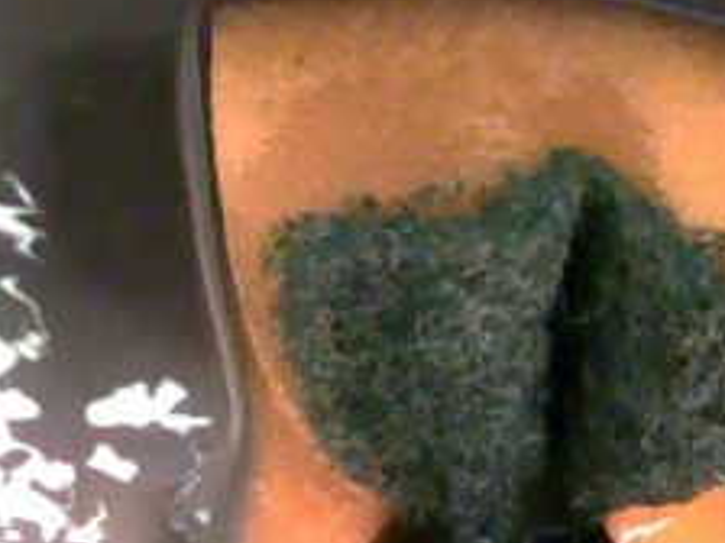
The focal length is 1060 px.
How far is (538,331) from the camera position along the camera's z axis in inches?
3.14

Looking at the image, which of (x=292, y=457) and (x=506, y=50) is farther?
(x=292, y=457)

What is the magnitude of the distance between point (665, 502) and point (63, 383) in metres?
0.054

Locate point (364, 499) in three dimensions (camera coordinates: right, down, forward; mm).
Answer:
(1, 19, 92)

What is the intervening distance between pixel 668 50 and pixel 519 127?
13 mm

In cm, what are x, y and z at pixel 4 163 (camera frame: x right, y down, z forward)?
(-2.9, -0.9, 9.1)

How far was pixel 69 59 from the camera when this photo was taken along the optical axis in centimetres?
8.8

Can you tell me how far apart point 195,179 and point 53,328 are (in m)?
0.019

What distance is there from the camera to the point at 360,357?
81 mm

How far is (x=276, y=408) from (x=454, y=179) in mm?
27

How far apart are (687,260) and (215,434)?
0.159 feet

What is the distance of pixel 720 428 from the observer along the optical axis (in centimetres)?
8.0

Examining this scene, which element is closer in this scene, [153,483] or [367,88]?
[367,88]

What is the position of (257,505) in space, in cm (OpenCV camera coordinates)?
(-0.9, 2.2, 10.2)

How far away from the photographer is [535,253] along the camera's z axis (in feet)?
0.249

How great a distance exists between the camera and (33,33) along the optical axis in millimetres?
87

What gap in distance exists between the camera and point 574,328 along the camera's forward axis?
0.081 meters

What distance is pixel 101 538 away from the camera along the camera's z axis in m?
0.107

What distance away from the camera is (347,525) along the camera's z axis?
95 mm
